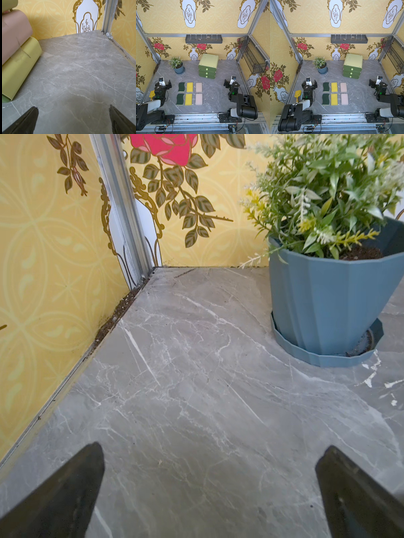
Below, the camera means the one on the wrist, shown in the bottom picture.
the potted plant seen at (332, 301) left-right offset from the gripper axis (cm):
right by 11.7
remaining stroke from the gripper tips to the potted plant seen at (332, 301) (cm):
13.6
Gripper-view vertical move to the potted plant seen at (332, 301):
up
